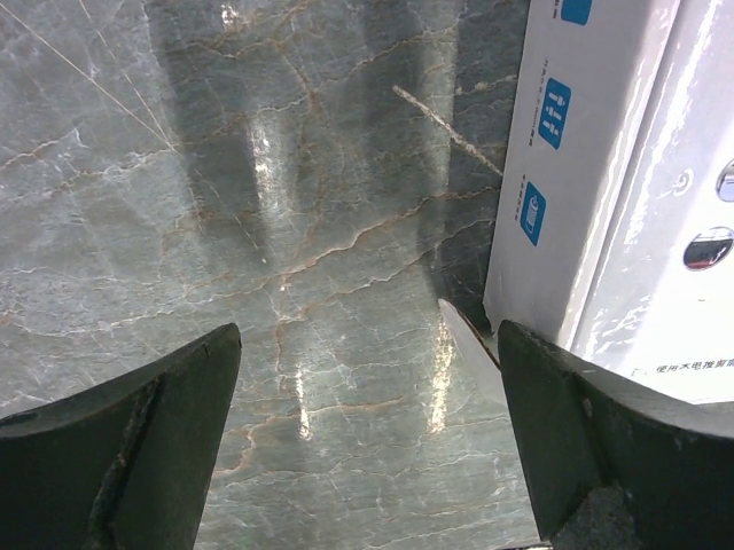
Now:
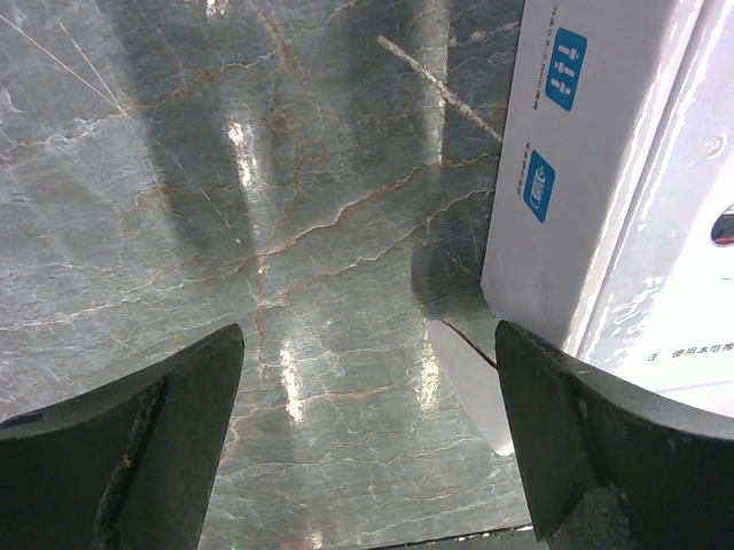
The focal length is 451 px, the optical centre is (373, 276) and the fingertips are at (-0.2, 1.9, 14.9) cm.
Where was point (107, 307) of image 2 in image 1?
[143, 318]
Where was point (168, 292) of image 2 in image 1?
[198, 305]
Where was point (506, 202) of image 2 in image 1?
[505, 228]
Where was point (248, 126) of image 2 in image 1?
[278, 160]
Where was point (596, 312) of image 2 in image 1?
[582, 326]
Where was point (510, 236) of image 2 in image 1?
[509, 259]
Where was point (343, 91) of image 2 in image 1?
[362, 131]
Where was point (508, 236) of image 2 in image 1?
[507, 259]
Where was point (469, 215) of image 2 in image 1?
[474, 242]
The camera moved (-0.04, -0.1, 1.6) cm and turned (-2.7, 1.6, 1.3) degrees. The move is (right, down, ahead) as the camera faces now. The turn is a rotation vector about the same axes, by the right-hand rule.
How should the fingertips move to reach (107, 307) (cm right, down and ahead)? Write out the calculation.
Match in image 1: (143, 318)
Lens distortion: small
Without the rotation = (143, 318) rotated by (2.7, -1.6, -1.3) degrees = (129, 303)
Shift in x = 129 - 107 = 22 px
Pixels from centre = 129 - 373 = -244 px
Depth = (focal length * move right - pixels from centre * move ahead) / shift = (451 * (-0.04) - (-244) * 1.6) / 22 = (-18.04 - (-390.4)) / 22 = 372.36 / 22 = 16.9 cm
Right of the camera = (x - centre x) * depth / focal length = (107 - 373) * 16.9 / 451 = -10.0 cm
Down from the camera = (y - centre y) * depth / focal length = (307 - 276) * 16.9 / 451 = 1.2 cm
Offset = (right, down, depth) - fingertips = (-10.0, 1.2, 16.9) - (-0.2, 1.9, 14.9) = (-9.8, -0.7, 2.0) cm
Between the fingers? no
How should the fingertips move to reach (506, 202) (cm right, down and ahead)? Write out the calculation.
Match in image 1: (505, 228)
Lens distortion: small
Without the rotation = (505, 228) rotated by (2.7, -1.6, -1.3) degrees = (491, 204)
Shift in x = 491 - 506 = -15 px
Pixels from centre = 491 - 373 = 118 px
Depth = (focal length * move right - pixels from centre * move ahead) / shift = (451 * (-0.04) - 118 * 1.6) / (-15) = (-18.04 - 188.8) / (-15) = -206.84 / (-15) = 13.8 cm
Right of the camera = (x - centre x) * depth / focal length = (506 - 373) * 13.8 / 451 = 4.1 cm
Down from the camera = (y - centre y) * depth / focal length = (202 - 276) * 13.8 / 451 = -2.3 cm
Offset = (right, down, depth) - fingertips = (4.1, -2.3, 13.8) - (-0.2, 1.9, 14.9) = (4.3, -4.2, -1.1) cm
Between the fingers? no
